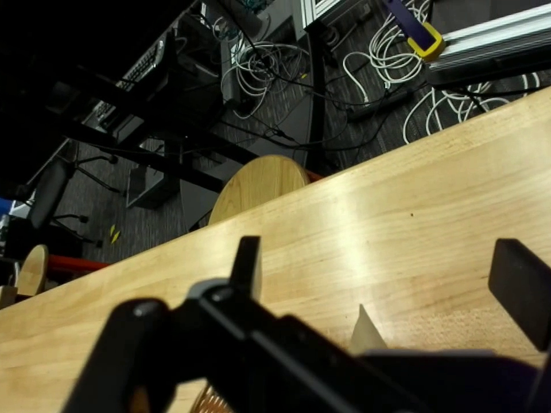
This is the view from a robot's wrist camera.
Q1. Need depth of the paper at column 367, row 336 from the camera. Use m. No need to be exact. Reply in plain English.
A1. Depth: 0.2 m.

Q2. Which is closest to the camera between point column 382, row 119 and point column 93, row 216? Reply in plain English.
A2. Point column 382, row 119, I think.

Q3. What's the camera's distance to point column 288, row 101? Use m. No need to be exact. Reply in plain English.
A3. Point column 288, row 101 sits about 1.9 m away.

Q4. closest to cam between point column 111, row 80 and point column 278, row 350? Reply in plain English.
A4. Point column 278, row 350 is closest.

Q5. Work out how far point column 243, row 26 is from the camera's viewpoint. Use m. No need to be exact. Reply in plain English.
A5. It's roughly 2.0 m from the lens.

